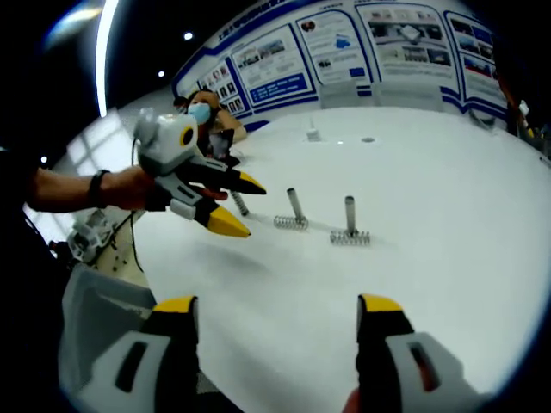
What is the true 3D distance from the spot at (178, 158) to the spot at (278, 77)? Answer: 252.8 cm
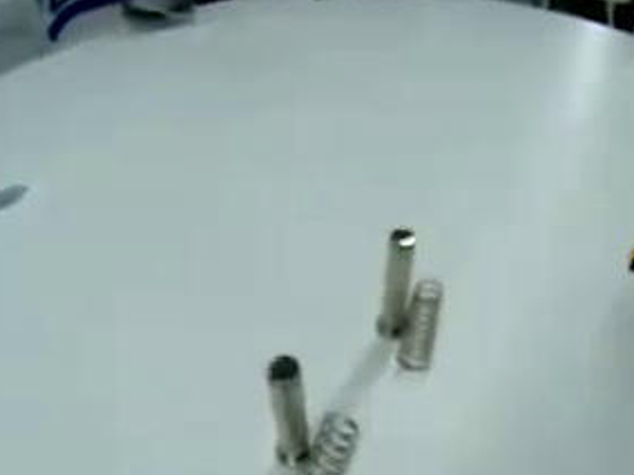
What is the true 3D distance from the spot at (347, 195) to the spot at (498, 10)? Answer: 115.4 cm
